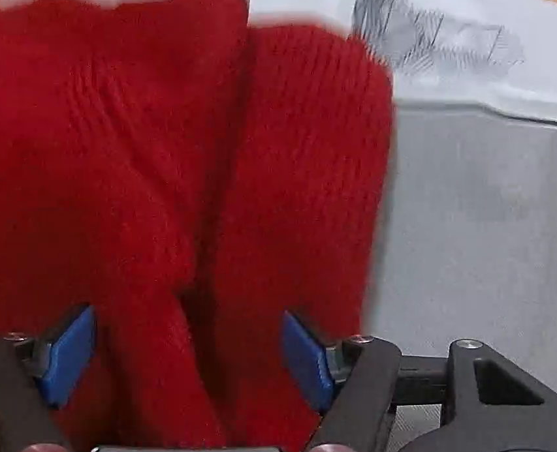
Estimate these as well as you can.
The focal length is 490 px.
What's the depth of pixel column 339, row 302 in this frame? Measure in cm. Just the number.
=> 18.2
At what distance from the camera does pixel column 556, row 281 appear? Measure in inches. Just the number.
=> 8.9
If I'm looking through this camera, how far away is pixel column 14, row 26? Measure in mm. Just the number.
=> 227
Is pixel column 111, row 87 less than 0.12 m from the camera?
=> No.
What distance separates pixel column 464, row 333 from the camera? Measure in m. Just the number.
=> 0.220
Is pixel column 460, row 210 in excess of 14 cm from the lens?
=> Yes.
